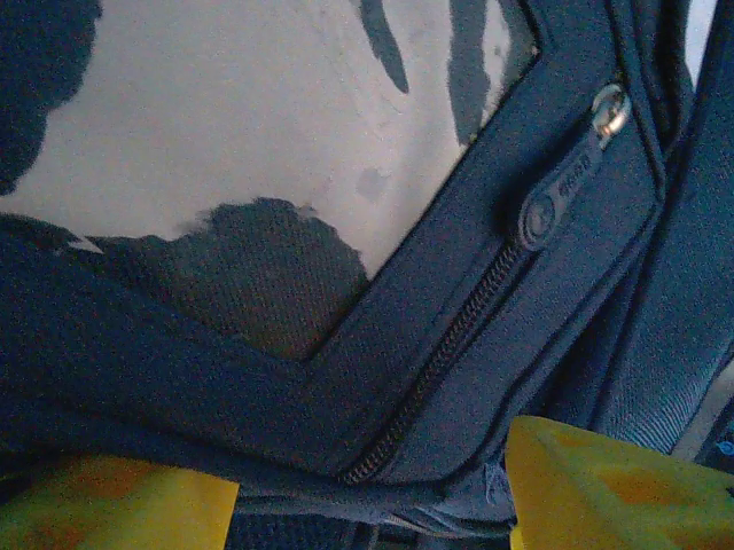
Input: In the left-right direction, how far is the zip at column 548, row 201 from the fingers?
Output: Just about 4.2 centimetres right.
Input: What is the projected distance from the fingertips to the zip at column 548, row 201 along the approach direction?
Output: Estimated 3.7 centimetres.
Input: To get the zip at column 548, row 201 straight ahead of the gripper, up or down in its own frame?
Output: It's up.
